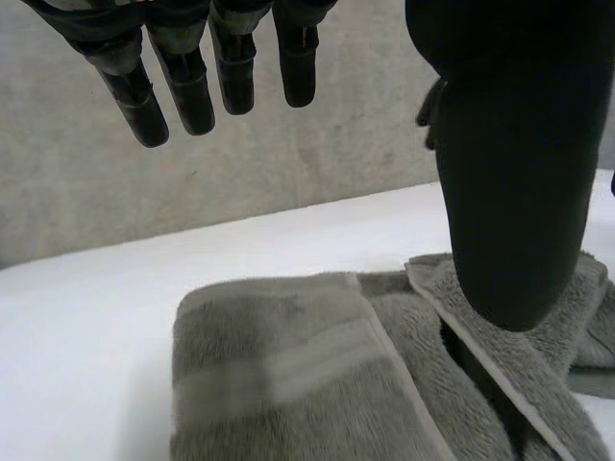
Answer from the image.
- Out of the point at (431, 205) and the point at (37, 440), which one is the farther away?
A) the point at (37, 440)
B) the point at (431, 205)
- B
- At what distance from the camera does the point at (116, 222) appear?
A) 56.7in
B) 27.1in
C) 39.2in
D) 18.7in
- B
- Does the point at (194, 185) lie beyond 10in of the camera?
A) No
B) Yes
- B
